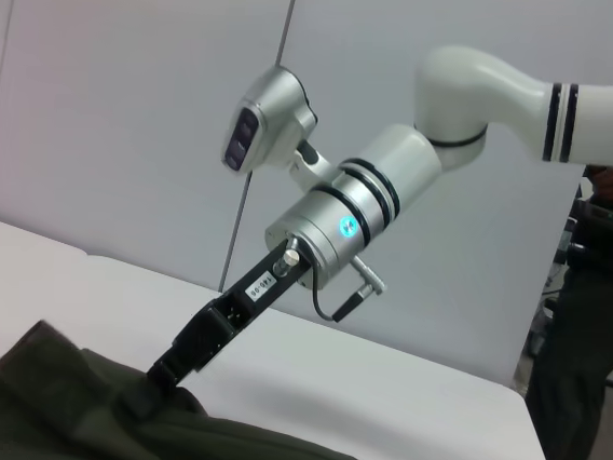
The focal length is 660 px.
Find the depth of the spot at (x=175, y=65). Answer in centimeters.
I'd estimate 83.1 cm.
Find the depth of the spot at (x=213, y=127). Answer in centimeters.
I'd estimate 83.2 cm.
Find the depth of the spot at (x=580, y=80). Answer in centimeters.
I'd estimate 74.9 cm.
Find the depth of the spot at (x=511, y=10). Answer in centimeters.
I'd estimate 74.8 cm.
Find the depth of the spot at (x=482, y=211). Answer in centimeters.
I'd estimate 78.5 cm.
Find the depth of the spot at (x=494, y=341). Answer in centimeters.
I'd estimate 80.3 cm.
